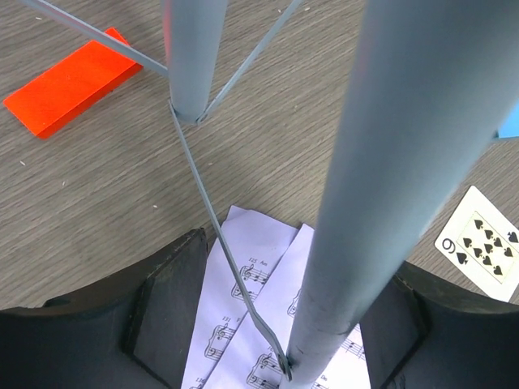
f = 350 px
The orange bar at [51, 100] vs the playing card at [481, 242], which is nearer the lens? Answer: orange bar
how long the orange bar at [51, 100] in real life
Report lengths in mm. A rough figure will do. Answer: 66
